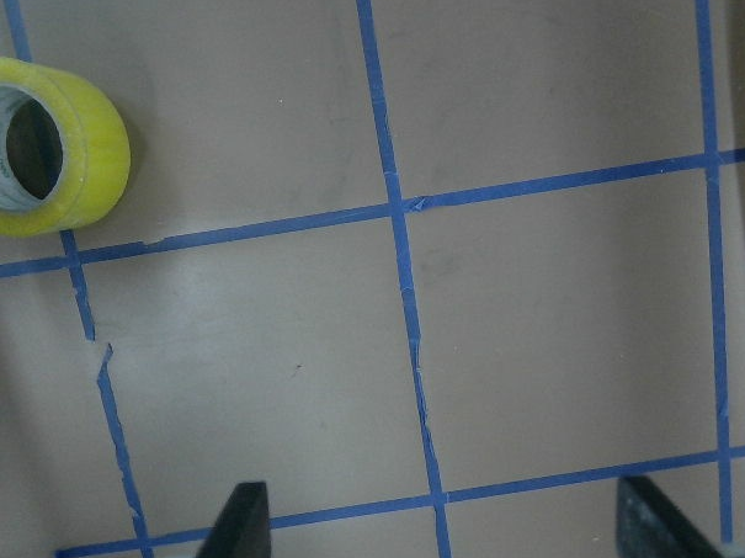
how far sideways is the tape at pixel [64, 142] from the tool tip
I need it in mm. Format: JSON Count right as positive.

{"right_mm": -226}

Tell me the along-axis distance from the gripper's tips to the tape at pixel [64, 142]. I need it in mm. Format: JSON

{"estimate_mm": 221}

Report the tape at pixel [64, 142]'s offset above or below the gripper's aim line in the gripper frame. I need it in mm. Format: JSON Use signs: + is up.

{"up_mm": 125}

